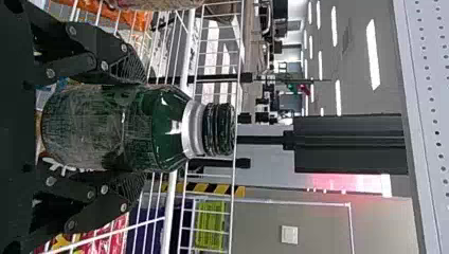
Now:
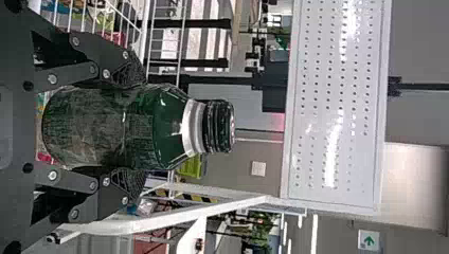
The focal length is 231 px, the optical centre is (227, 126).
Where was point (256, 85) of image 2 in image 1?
[288, 144]
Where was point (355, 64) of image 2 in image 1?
out of view
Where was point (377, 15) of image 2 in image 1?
out of view
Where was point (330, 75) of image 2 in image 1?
out of view
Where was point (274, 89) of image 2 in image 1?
[308, 148]
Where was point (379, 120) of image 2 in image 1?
out of view
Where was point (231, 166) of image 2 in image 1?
[257, 232]
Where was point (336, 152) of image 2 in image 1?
out of view
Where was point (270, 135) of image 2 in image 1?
[300, 194]
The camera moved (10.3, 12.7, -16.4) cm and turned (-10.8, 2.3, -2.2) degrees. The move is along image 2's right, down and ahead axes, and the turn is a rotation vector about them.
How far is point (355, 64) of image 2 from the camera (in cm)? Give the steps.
In image 1: out of view, so can't triangulate
Estimated depth: about 46.5 cm
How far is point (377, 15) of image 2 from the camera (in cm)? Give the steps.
In image 1: out of view, so can't triangulate
Estimated depth: about 46.4 cm
